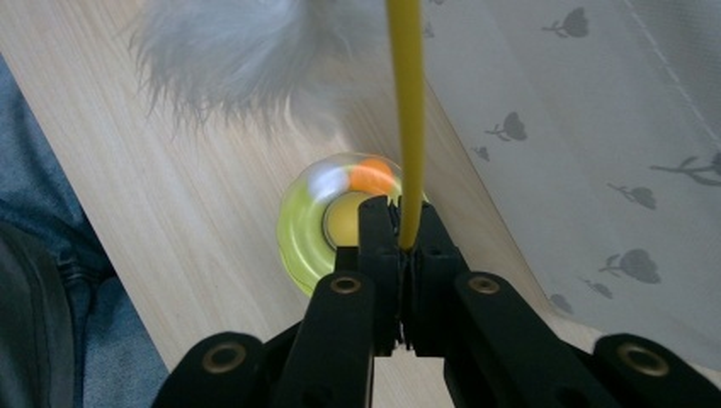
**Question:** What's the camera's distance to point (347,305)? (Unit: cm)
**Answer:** 6.8 cm.

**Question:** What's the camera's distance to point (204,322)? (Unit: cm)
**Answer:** 27.4 cm.

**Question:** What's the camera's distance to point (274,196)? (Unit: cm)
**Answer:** 28.7 cm.

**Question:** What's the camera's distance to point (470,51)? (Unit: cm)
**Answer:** 22.6 cm.

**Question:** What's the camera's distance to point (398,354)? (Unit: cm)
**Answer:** 28.5 cm.

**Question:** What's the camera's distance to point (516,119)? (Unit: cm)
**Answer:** 21.7 cm.

